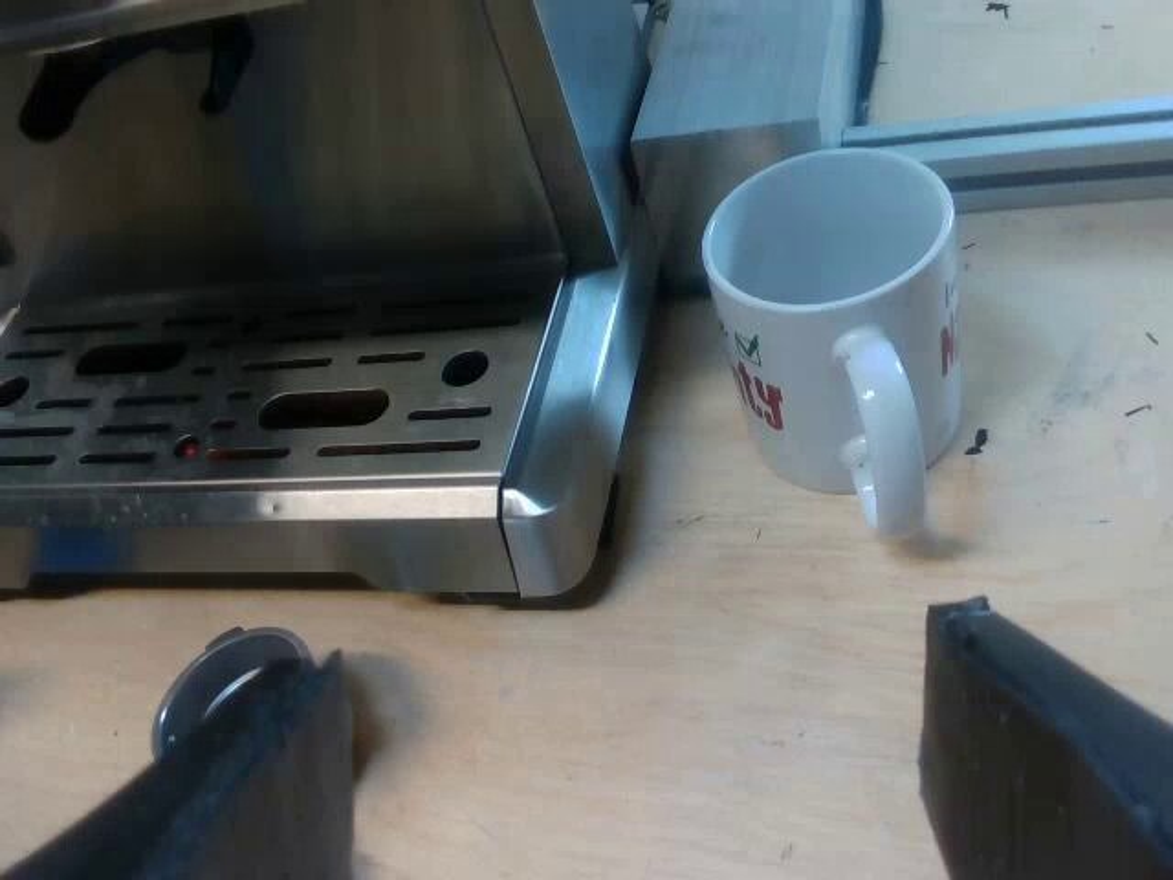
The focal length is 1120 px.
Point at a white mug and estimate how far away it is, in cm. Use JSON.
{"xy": [825, 310], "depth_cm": 34.3}
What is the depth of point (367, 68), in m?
0.400
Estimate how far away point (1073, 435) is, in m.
0.404
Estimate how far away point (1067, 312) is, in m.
0.443
